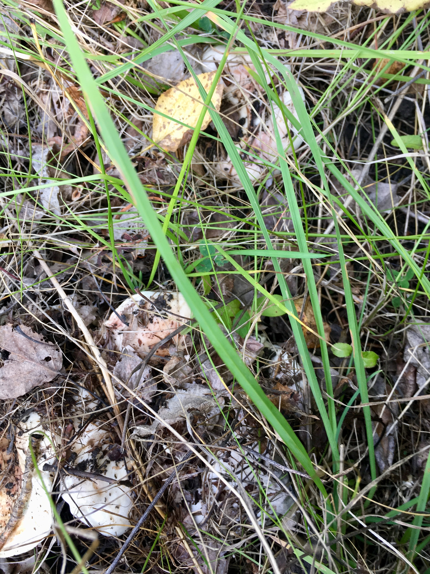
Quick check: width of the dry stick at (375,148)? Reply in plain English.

The dry stick at (375,148) is roughly 0.3 centimetres across.

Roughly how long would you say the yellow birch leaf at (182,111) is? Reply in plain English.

The maximum extent of the yellow birch leaf at (182,111) is roughly 5.9 centimetres.

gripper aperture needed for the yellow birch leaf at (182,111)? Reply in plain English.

The width across the yellow birch leaf at (182,111) works out to 3.6 centimetres.

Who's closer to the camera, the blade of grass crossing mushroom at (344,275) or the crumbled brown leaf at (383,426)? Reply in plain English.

For the blade of grass crossing mushroom at (344,275) versus the crumbled brown leaf at (383,426), closer to the camera is the blade of grass crossing mushroom.

